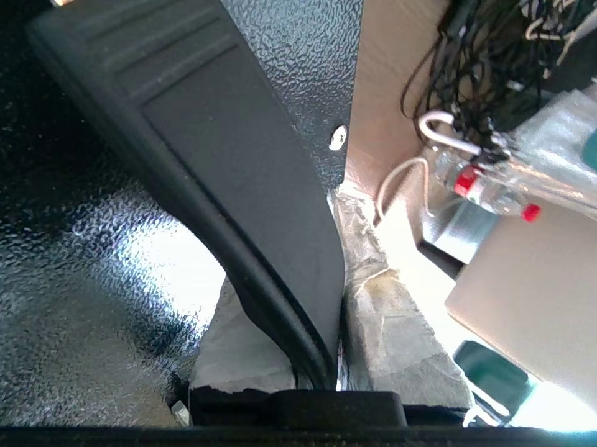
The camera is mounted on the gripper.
Straight-line distance, the surface at (551,149) to the surface at (510,186)? A rough figure will do.
Approximately 3 inches.
How far away from the viewer does the surface at (568,164) sit? A rough figure will do.
Approximately 25 inches.
Identify whichever of the surface at (413,59) and the surface at (512,257) lies farther from the camera.
The surface at (512,257).
Where along the depth axis is the surface at (584,234), counting from the camera? A rough figure will do.
Approximately 30 inches.
